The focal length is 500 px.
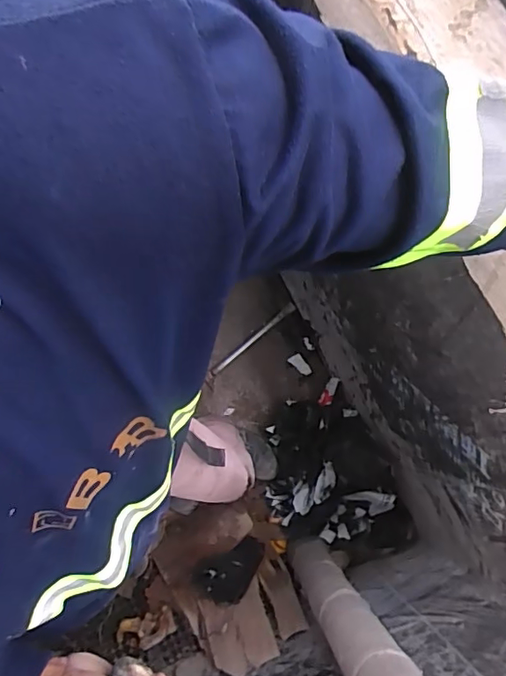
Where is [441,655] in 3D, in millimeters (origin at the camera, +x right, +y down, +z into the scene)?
(329, 554, 877)

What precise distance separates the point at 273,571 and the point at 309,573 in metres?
0.337

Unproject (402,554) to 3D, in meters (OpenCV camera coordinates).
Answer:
(0.407, 0.589, 1.367)

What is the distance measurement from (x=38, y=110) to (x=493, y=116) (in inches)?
7.68

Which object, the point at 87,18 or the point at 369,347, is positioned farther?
the point at 369,347

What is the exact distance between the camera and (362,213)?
0.222m

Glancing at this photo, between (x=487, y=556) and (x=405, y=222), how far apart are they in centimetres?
98.7

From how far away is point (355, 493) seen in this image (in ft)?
4.437

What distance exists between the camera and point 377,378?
3.731 feet

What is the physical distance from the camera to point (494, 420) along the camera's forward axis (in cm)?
72.9

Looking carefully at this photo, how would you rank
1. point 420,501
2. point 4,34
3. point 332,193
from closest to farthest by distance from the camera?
1. point 4,34
2. point 332,193
3. point 420,501

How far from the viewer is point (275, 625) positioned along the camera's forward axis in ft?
4.349

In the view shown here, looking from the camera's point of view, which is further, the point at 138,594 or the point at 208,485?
the point at 138,594

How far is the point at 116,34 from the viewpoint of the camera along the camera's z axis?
0.151 metres

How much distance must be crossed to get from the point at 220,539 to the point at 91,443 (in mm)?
1305

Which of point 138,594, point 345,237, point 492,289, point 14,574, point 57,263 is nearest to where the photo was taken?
point 57,263

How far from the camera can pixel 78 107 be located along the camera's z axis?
0.150 m

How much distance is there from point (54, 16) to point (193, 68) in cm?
4.2

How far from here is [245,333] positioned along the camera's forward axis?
5.043 ft

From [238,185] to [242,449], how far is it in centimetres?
89.3

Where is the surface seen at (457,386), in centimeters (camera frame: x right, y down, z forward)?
(31.4, 7.5, 77.7)

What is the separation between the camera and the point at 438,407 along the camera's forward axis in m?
0.892

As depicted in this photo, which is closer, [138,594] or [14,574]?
[14,574]
